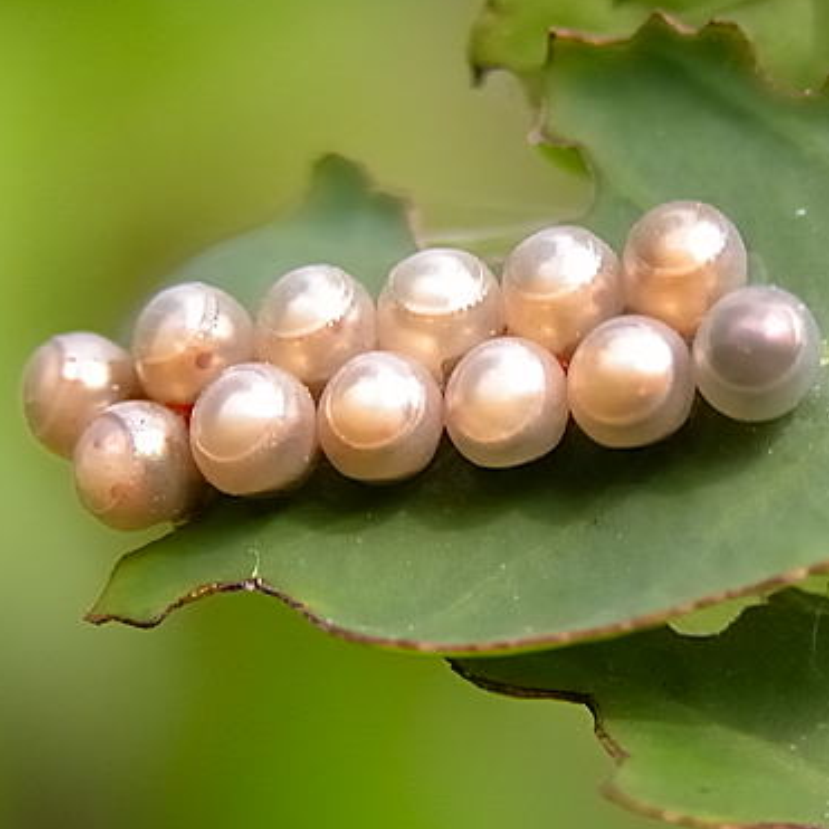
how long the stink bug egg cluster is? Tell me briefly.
1.2 centimetres end to end.

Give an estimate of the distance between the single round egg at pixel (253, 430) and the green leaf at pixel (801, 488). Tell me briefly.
~0.8 centimetres

